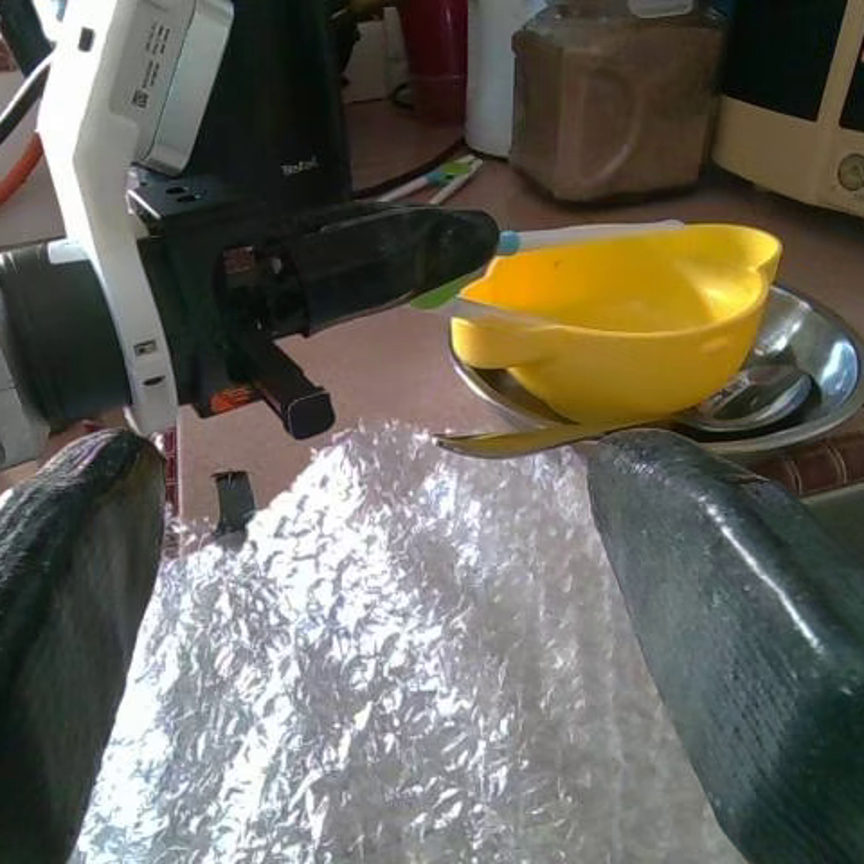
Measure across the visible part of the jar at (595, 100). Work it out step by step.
True size: about 13.0 cm
Opposite edges: (515, 100), (715, 100)
Size in pixels = 715 - 515 = 200 px
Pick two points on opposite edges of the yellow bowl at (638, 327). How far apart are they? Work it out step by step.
True size: about 11.0 cm
Opposite edges: (458, 355), (762, 308)
Size in pixels = sqrt((762 - 458)^2 + (355 - 308)^2) = 308 px
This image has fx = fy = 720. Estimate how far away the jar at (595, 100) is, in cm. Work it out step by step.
Depth = focal length * true size / size in pixels = 720 * 13.0 / 200 = 46.8 cm
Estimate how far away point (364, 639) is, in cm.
18.9
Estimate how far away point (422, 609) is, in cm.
19.2
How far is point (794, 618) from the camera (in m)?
0.06
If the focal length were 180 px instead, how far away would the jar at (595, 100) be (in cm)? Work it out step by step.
Depth = focal length * true size / size in pixels = 180 * 13.0 / 200 = 11.7 cm
